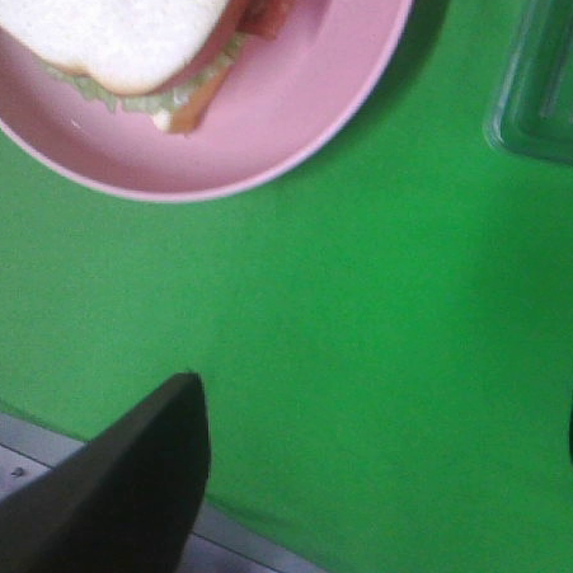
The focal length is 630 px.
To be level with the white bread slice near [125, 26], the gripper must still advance 0.15 metres.
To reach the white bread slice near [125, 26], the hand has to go left.
